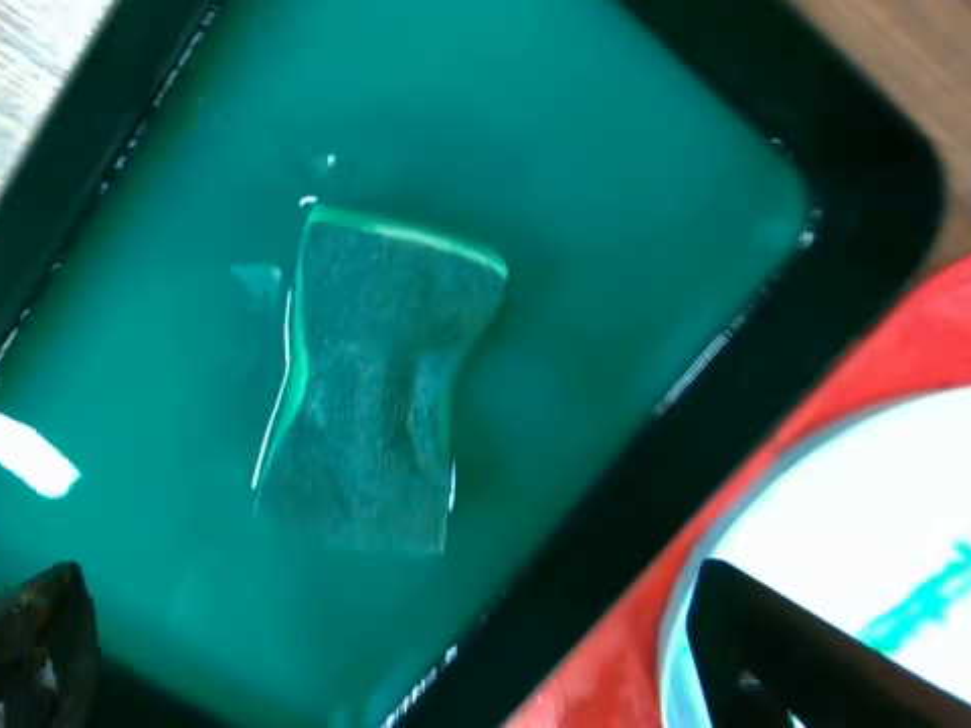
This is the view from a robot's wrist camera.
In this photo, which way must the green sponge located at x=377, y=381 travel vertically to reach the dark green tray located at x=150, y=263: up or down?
up
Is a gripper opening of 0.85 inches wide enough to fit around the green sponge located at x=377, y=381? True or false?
False
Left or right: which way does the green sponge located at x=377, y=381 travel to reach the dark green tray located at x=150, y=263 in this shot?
left
